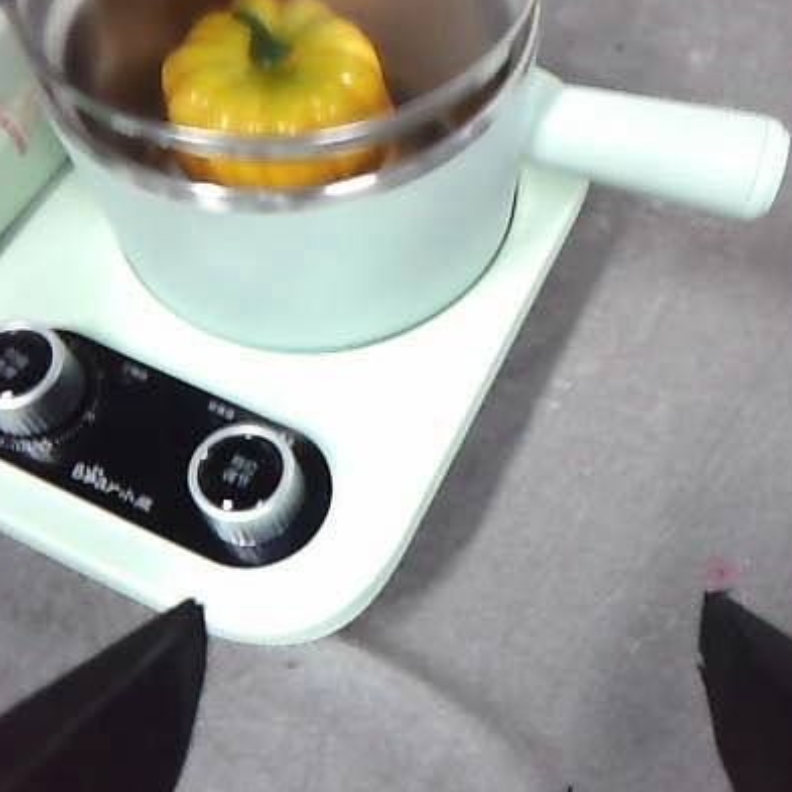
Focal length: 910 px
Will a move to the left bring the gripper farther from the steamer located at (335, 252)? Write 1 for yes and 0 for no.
0
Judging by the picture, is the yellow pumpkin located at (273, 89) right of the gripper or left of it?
left
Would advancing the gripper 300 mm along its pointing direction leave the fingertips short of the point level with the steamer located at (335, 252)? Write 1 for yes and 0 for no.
0
